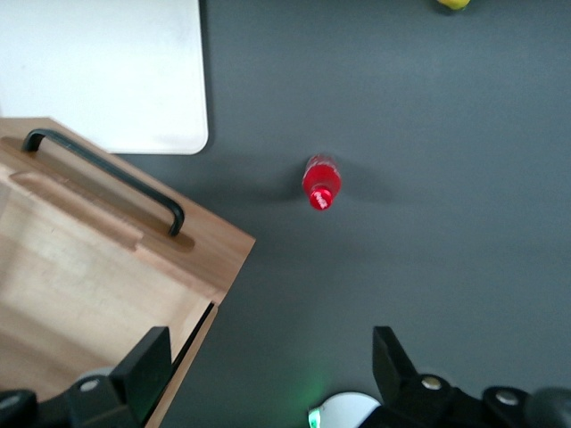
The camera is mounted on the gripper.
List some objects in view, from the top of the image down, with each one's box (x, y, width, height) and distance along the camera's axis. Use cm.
white tray: [0, 0, 208, 154], 55.6 cm
wooden box: [0, 119, 253, 281], 40.5 cm
red bottle: [302, 154, 40, 56], 42.8 cm
white computer mouse: [309, 392, 71, 36], 70.0 cm

